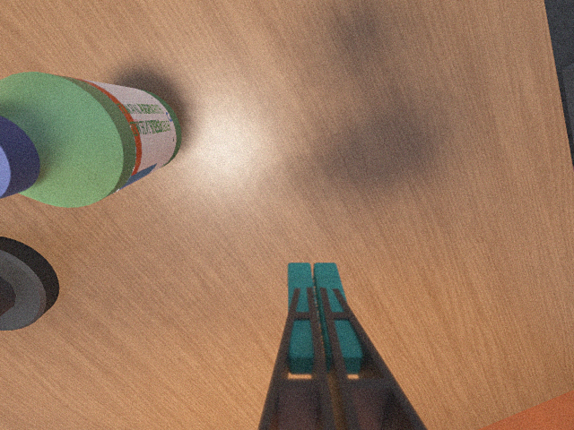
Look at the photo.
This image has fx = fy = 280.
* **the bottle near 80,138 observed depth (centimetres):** 11.6
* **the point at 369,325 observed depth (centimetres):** 30.7
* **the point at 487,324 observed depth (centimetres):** 31.8
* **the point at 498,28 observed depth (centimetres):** 21.1
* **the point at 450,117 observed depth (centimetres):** 23.2
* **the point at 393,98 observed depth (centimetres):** 22.4
